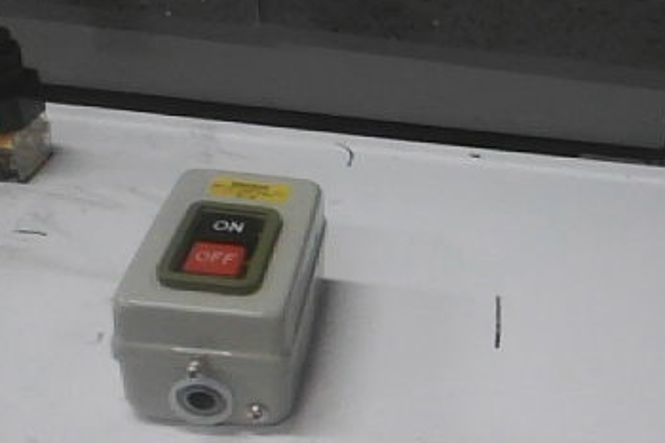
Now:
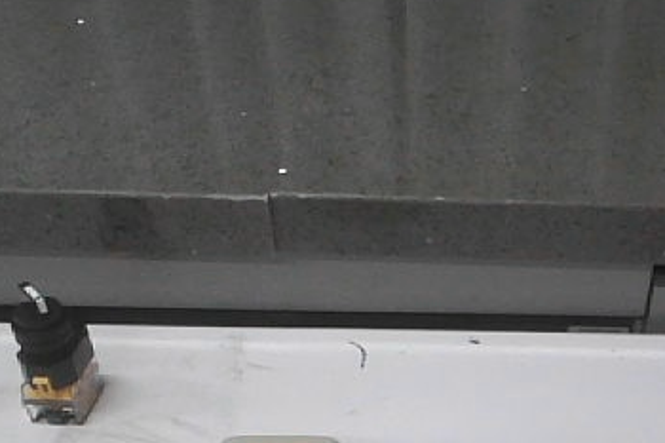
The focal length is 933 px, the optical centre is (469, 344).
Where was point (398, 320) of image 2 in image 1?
[392, 131]
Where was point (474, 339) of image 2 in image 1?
[475, 154]
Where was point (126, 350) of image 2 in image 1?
[83, 126]
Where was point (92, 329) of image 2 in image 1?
[46, 105]
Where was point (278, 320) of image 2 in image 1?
[258, 118]
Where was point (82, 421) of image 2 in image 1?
[25, 180]
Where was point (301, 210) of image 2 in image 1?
out of view
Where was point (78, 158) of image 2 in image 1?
out of view
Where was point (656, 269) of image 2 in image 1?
out of view
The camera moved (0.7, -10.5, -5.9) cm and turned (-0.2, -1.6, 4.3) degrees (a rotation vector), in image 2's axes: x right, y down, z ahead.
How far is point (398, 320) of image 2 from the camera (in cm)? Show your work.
Same point in image 1: (392, 131)
Lens distortion: small
With the camera's turn undone = (392, 131) rotated by (0.2, 1.6, -4.3) degrees = (402, 133)
Parallax in y = 133 - 320 = -187 px
Pixels from centre = 133 - 344 = -211 px
Depth = (focal length * move down - pixels from centre * move ahead) / parallax = (933 * (-10.5) - (-211) * (-5.9)) / (-187) = (-9796.5 - 1244.9) / (-187) = -11041.4 / (-187) = 59.0 cm
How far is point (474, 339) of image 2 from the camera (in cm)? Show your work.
Same point in image 1: (475, 154)
Lens distortion: small
With the camera's turn undone = (475, 154) rotated by (0.2, 1.6, -4.3) degrees = (487, 150)
Parallax in y = 150 - 339 = -189 px
Pixels from centre = 150 - 344 = -194 px
Depth = (focal length * move down - pixels from centre * move ahead) / parallax = (933 * (-10.5) - (-194) * (-5.9)) / (-189) = (-9796.5 - 1144.6) / (-189) = -10941.1 / (-189) = 57.9 cm
